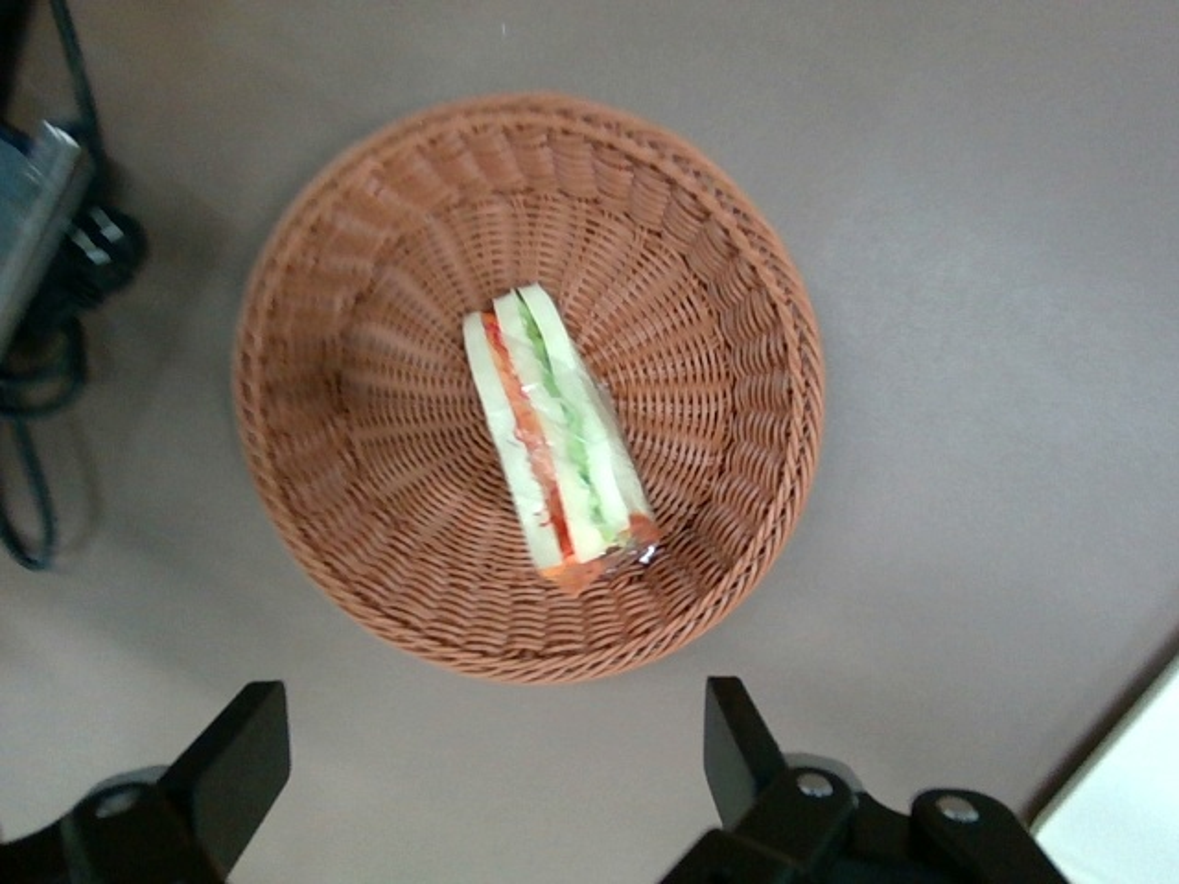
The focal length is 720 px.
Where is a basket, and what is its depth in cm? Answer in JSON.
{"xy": [369, 535], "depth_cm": 40.7}
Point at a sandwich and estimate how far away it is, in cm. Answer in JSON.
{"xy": [555, 442], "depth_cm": 31.4}
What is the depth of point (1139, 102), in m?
0.349
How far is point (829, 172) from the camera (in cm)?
36.5
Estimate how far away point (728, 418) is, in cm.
39.3
